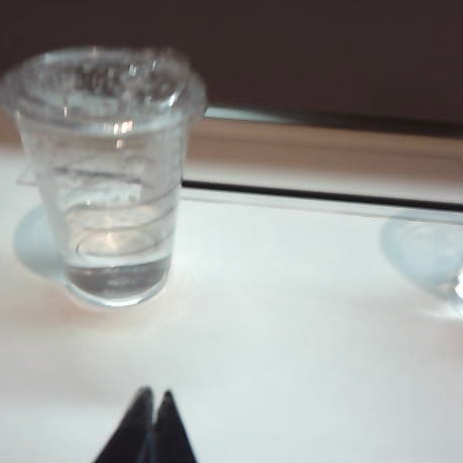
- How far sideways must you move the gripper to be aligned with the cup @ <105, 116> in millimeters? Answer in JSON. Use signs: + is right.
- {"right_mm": -32}
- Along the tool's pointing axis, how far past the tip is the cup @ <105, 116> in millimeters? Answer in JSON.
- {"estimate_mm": 124}
